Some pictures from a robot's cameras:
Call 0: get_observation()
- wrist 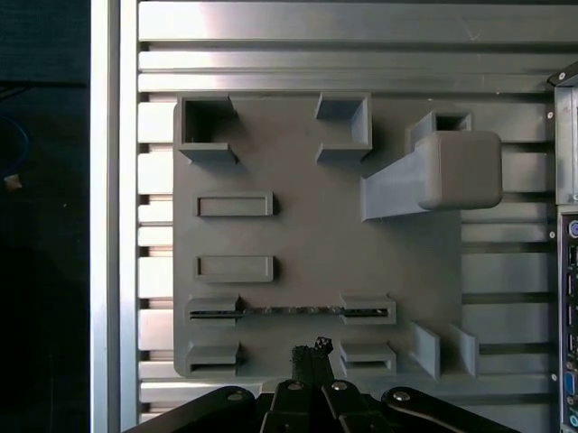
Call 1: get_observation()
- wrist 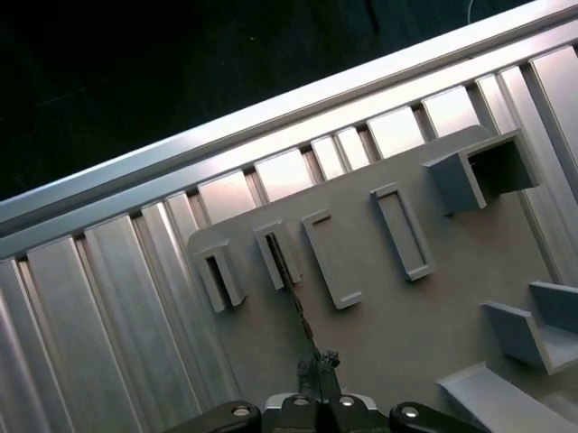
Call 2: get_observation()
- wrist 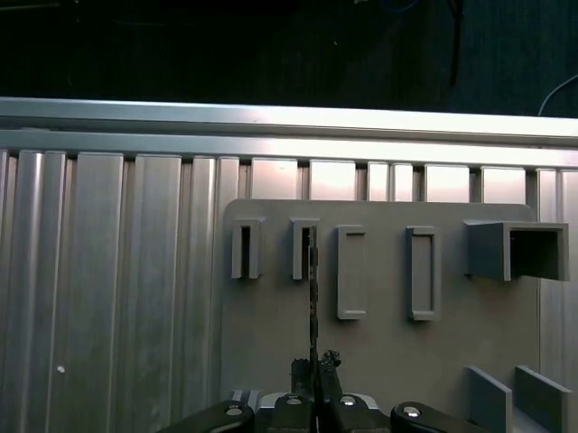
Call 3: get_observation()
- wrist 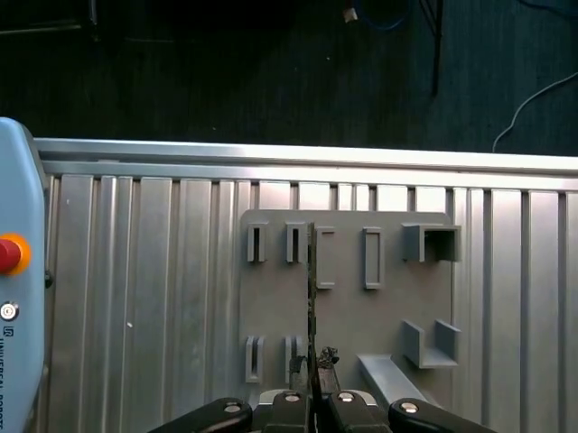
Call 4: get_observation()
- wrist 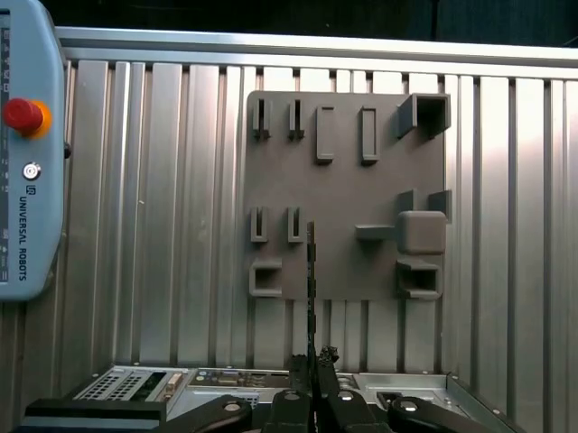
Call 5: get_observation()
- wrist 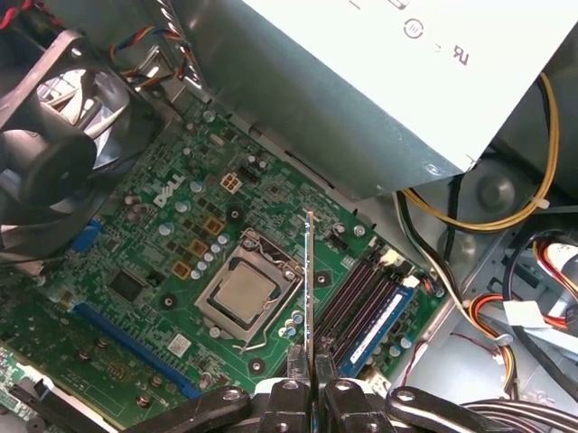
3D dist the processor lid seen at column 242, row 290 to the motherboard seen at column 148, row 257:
0.069 metres.
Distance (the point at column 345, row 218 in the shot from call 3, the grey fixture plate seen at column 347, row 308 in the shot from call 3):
0.087 metres.
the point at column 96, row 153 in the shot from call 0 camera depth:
0.273 metres.
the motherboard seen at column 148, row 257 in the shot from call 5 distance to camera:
0.246 metres.
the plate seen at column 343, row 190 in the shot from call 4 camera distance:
0.372 metres.
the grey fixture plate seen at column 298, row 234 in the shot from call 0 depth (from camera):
0.268 metres.
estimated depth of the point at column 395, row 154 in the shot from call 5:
0.138 metres.
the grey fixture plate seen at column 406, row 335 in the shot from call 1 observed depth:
0.223 metres.
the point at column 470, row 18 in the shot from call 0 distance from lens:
0.281 metres.
